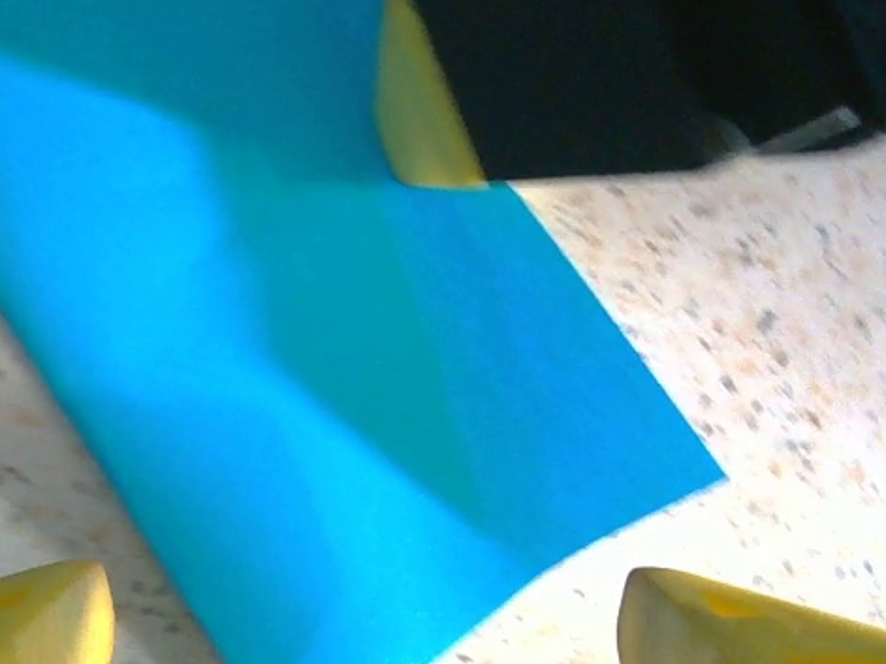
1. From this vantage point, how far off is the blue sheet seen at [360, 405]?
approximately 5.6 in
